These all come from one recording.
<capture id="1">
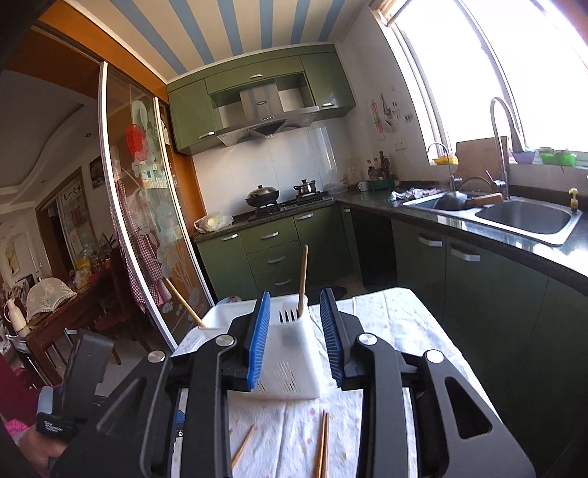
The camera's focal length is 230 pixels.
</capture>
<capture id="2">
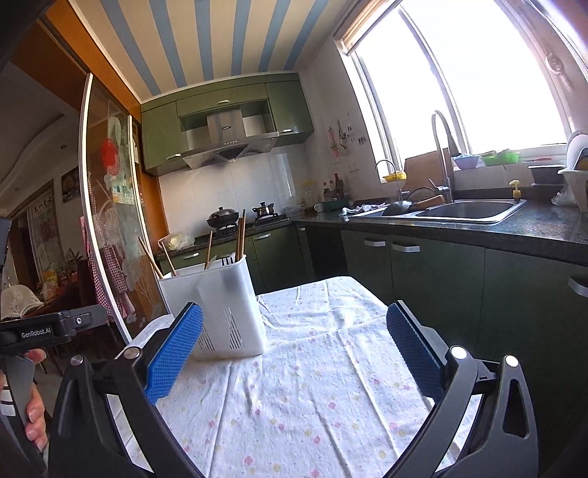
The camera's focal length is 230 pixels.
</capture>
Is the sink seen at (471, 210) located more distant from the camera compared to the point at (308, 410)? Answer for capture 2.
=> Yep
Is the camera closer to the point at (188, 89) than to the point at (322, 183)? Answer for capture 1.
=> Yep
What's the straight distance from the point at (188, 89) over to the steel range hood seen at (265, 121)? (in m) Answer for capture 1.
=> Taking depth into account, the point at (188, 89) and the steel range hood seen at (265, 121) are 0.89 metres apart.
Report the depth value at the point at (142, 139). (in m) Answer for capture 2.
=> Seen from the camera, the point at (142, 139) lies at a depth of 1.73 metres.
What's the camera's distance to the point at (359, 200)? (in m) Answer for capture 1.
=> The estimated depth of the point at (359, 200) from the camera is 1.48 metres.
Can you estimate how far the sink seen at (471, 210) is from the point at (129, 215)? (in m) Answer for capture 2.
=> The real-world distance between the point at (129, 215) and the sink seen at (471, 210) is approximately 2.12 metres.
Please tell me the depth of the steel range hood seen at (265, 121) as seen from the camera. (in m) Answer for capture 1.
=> The steel range hood seen at (265, 121) is at a depth of 1.76 metres.
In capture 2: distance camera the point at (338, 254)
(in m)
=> The distance between the lens and the point at (338, 254) is 1.27 metres.
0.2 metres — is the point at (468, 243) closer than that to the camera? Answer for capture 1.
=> Nope
